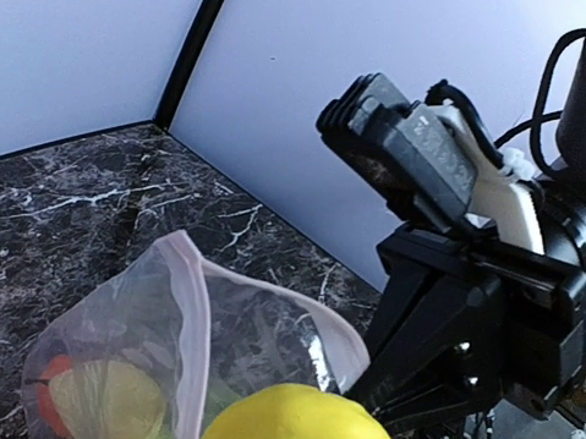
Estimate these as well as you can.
Input: Could you estimate how far the surface at (x=472, y=12) is from the camera? (Unit: m) Reply in plain English.
Output: It's roughly 0.589 m from the lens.
Input: What's the camera-distance offset of the surface at (x=270, y=138) beyond the surface at (x=341, y=4)? (Unit: m) Reply in plain English.
Output: Something like 0.136 m.
Input: I need to know: is the surface at (x=37, y=125) over 0.74 m from the camera? Write 1 for yes and 0 for no.
Output: 0
